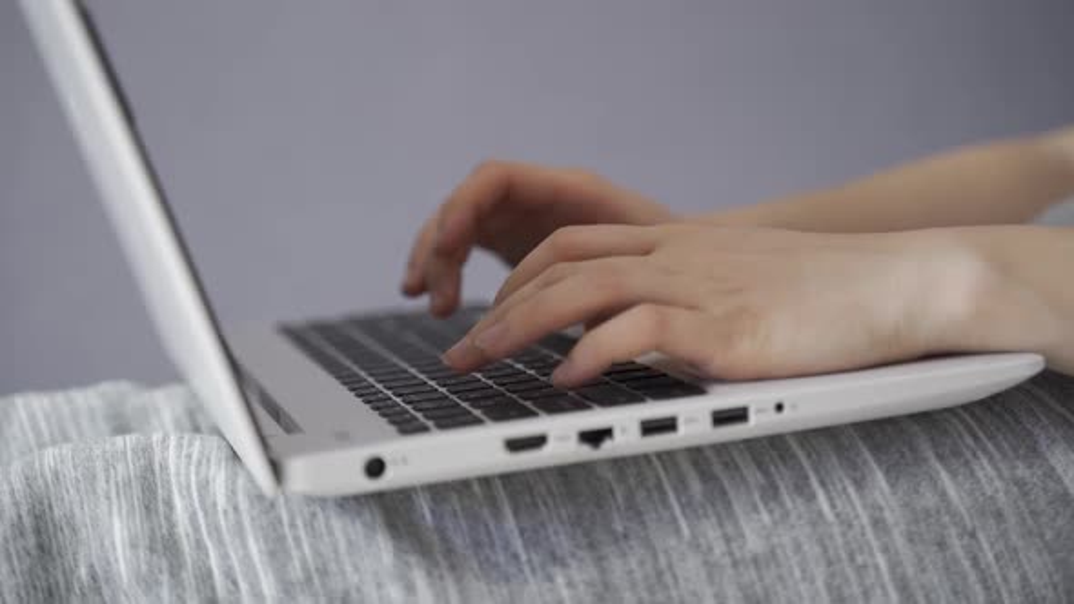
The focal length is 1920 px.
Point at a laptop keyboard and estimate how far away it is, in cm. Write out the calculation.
Pixel: (452, 395)
Edges: (284, 333), (703, 392)
Apparent span = √((703 − 284)² + (392 − 333)²) = 423 px
Real span ≈ 15.5 cm
Depth = focal length × real span ÷ apparent span = 1920 × 15.5 ÷ 423 = 70.4 cm
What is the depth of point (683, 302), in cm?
65.2
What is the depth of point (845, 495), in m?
0.628
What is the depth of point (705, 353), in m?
0.626
